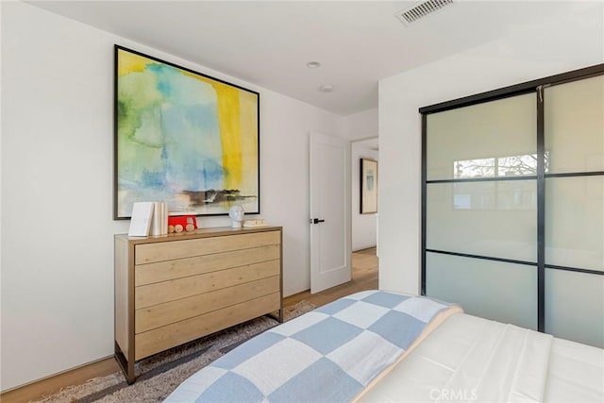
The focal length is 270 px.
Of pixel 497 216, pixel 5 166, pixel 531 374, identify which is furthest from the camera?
pixel 497 216

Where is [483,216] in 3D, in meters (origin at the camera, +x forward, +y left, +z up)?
(2.35, -1.55, -0.13)

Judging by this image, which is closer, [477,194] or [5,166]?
[5,166]

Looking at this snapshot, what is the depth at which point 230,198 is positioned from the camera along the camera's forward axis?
2850mm

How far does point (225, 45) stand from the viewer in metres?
2.33

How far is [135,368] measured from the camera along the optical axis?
2.01 m

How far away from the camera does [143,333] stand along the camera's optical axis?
1.89 m

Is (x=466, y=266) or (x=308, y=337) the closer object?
(x=308, y=337)

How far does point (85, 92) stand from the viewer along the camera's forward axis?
6.68 ft

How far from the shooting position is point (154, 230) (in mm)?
2080

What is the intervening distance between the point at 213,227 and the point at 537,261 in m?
2.71

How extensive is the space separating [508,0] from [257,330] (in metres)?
3.23

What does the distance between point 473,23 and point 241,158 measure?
229 cm

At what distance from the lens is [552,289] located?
2.02 m

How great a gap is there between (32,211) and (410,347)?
2410 millimetres

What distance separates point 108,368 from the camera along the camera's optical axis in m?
2.02

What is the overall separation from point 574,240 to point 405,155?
1.45 m

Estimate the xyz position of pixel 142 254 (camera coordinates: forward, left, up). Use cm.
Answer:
(188, 109, -36)

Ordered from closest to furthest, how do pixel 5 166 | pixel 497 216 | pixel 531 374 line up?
pixel 531 374
pixel 5 166
pixel 497 216

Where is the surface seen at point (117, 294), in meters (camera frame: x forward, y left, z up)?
(2.10, 1.41, -0.71)

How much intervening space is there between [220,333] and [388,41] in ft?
9.70

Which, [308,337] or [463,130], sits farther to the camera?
[463,130]

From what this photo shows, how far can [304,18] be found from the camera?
199 centimetres
